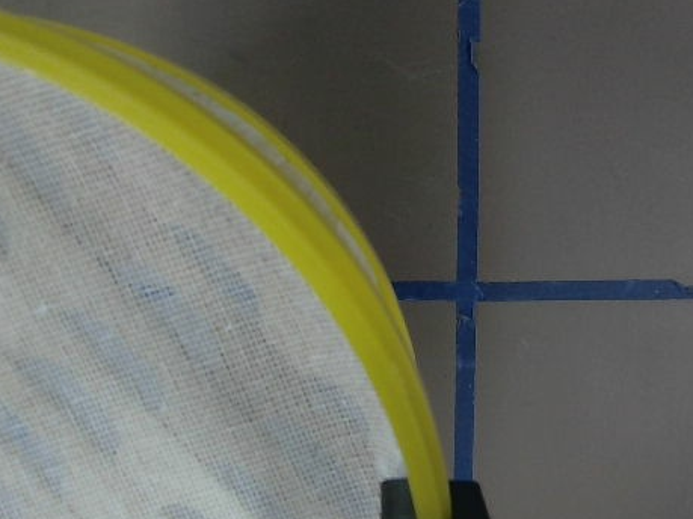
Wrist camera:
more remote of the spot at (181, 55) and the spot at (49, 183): spot at (181, 55)
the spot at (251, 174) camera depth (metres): 0.126
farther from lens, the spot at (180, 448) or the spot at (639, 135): spot at (639, 135)
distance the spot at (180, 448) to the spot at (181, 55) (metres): 0.211
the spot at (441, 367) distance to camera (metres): 0.353
